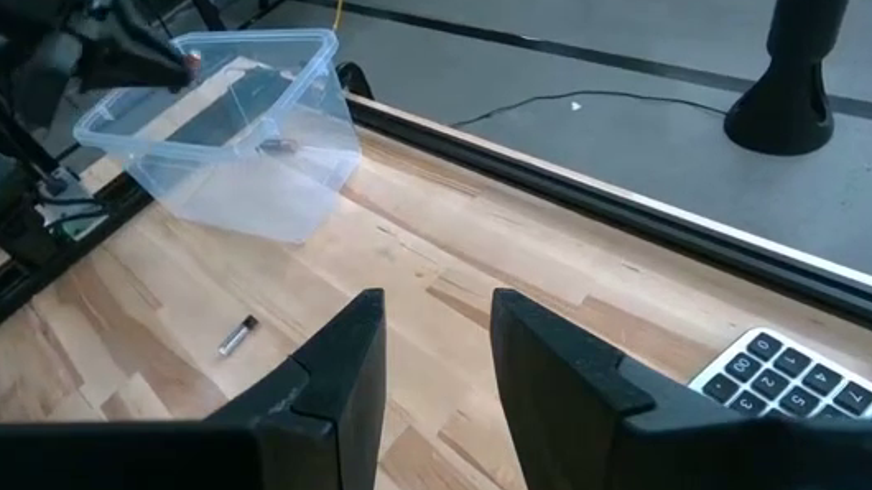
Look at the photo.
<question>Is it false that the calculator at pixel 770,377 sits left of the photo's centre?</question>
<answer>yes</answer>
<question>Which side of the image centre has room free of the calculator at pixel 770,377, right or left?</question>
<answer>left</answer>
